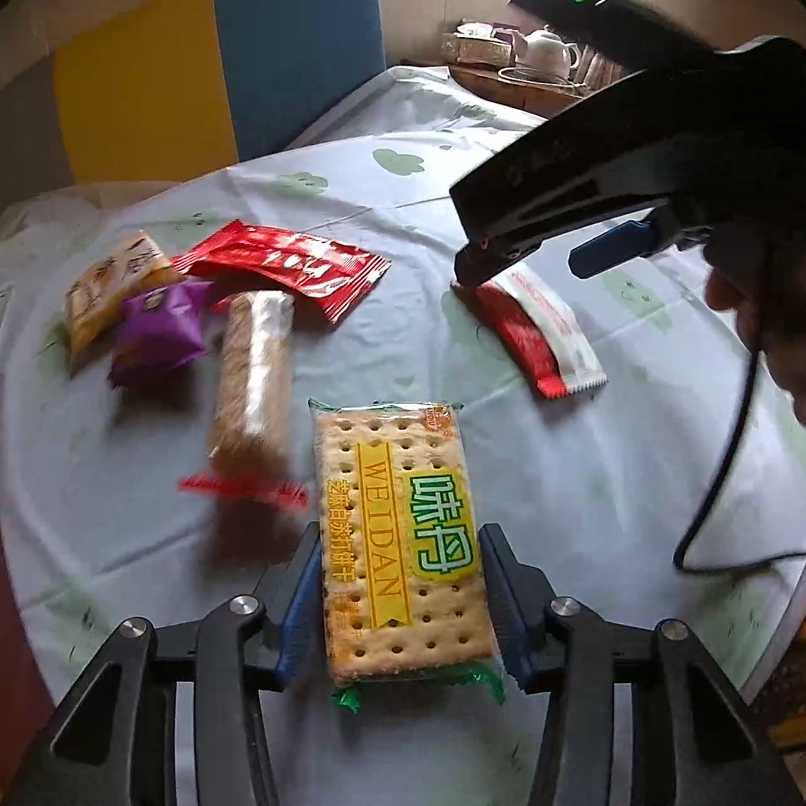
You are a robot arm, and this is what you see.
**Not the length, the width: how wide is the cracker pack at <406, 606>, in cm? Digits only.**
4.5

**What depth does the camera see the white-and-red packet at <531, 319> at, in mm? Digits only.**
180

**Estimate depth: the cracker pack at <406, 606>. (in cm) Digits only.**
9.8

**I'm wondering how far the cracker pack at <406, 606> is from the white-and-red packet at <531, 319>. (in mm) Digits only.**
146

